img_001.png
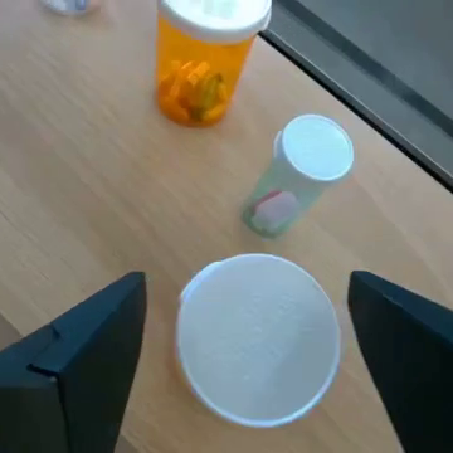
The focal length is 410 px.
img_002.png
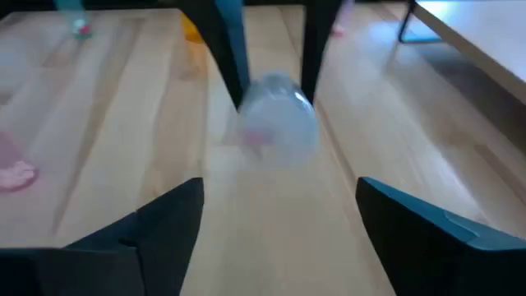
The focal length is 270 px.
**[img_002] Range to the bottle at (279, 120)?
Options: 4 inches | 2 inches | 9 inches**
4 inches

